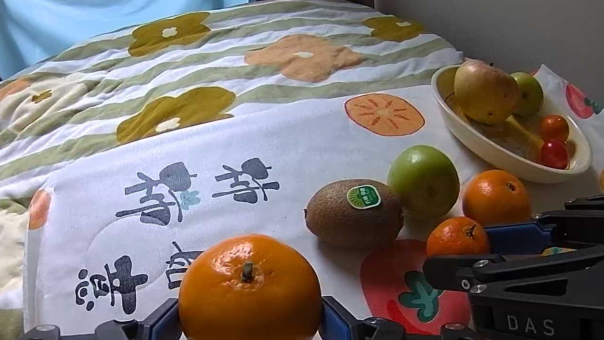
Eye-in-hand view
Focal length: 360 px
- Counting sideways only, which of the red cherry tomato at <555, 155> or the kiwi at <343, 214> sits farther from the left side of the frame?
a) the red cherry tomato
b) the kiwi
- a
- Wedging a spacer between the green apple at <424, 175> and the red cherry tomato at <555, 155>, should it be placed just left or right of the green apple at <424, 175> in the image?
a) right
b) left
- a
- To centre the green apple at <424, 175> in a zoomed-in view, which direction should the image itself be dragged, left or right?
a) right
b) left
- b
